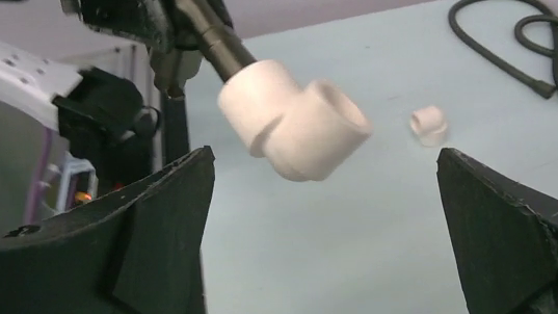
Question: Suppose you list the objects from nearest to farthest relative to the camera. Is the white elbow fitting @ 307,129 listed later than the small white fitting @ 429,124?
1. no 2. yes
Answer: 1. no

Question: If you moved straight from the lens to each object at the same pace, which trip, to the small white fitting @ 429,124 or the white elbow fitting @ 307,129, would be quicker?
1. the white elbow fitting 2. the small white fitting
Answer: 1. the white elbow fitting

Question: In a horizontally flipped copy of this photo, is the small white fitting @ 429,124 to the left or right of the white elbow fitting @ 307,129?
1. left 2. right
Answer: 1. left

